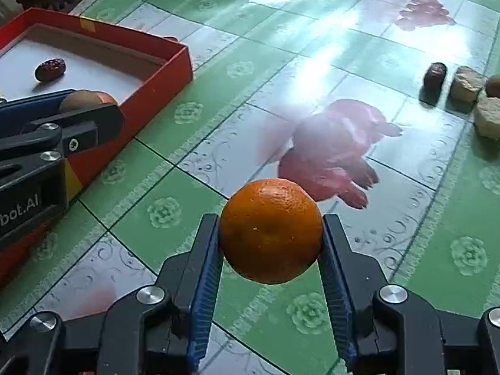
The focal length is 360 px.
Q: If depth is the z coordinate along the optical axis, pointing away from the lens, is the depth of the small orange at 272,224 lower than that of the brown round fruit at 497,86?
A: yes
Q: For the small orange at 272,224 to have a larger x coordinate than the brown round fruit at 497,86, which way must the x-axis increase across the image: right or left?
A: left
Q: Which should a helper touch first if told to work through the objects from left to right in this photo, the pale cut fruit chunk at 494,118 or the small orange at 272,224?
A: the small orange
